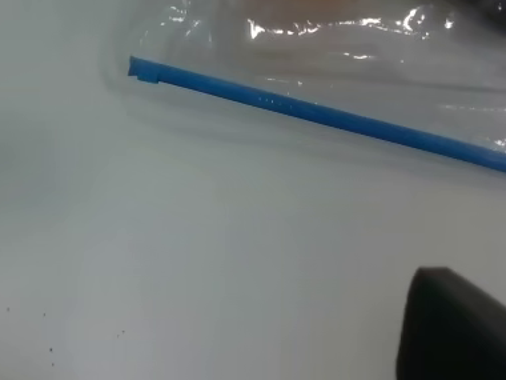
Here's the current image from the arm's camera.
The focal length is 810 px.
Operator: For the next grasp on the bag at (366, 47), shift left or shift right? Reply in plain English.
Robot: To center on the bag at (366, 47), the arm must translate right.
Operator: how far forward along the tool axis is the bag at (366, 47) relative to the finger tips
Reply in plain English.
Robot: The axial distance from the jaws to the bag at (366, 47) is 31.6 cm.
